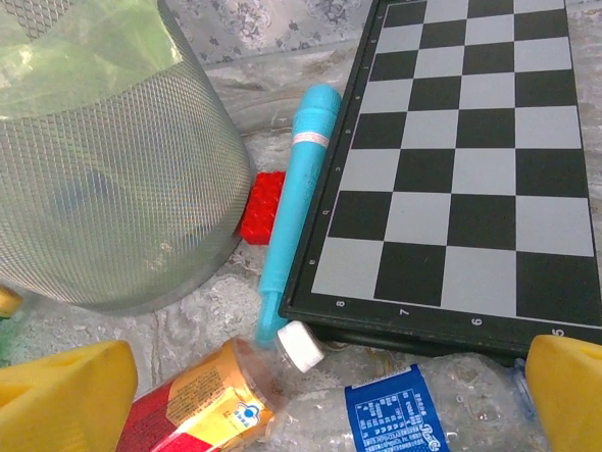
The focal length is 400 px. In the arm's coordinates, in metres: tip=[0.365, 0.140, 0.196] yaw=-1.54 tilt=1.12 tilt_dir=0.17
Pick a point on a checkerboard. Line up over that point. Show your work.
Checkerboard: at (447, 233)
Spot straight below the gripper: (408, 433)
Offset right in the image ≈ 0.038 m
Offset up in the image ≈ 0.112 m
Image right, in the arm's axes = (cos(yaw), sin(yaw)) = (cos(-1.54), sin(-1.54)) = (0.031, -1.000)
Image up, in the arm's axes = (-sin(yaw), cos(yaw)) = (1.000, 0.031)
Move = offset right * image right + offset up * image up = 0.038 * (0.031, -1.000) + 0.112 * (1.000, 0.031) = (0.113, -0.035) m
New position = tip + move = (0.365, 0.140) + (0.113, -0.035) = (0.478, 0.105) m
Distance to move = sqrt(0.113^2 + (-0.035)^2) = 0.118 m
Lined up before moving (within 0.02 m)? 0.118 >= 0.02, so no
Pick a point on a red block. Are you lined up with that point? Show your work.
Red block: at (257, 224)
Spot straight below the gripper: (408, 433)
Offset right in the image ≈ -0.106 m
Offset up in the image ≈ 0.163 m
Image right, in the arm's axes = (cos(yaw), sin(yaw)) = (cos(-1.54), sin(-1.54)) = (0.031, -1.000)
Image up, in the arm's axes = (-sin(yaw), cos(yaw)) = (1.000, 0.031)
Move = offset right * image right + offset up * image up = -0.106 * (0.031, -1.000) + 0.163 * (1.000, 0.031) = (0.160, 0.111) m
New position = tip + move = (0.365, 0.140) + (0.160, 0.111) = (0.525, 0.251) m
Distance to move = sqrt(0.160^2 + 0.111^2) = 0.195 m
Lined up (within 0.02 m)? 0.195 >= 0.02, so no
